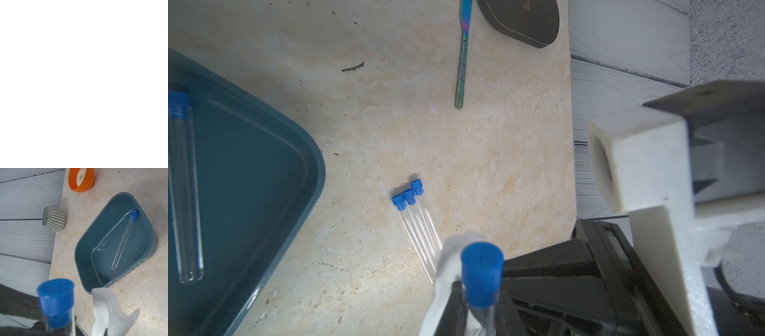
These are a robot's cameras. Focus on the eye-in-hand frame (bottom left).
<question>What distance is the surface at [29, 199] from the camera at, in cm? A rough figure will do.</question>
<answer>61 centimetres.</answer>
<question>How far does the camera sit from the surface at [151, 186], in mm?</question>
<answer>269 millimetres.</answer>
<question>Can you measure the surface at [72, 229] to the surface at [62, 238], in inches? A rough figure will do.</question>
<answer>3 inches.</answer>
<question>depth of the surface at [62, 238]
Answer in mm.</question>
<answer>603 millimetres.</answer>
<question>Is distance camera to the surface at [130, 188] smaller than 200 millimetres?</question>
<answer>No.</answer>
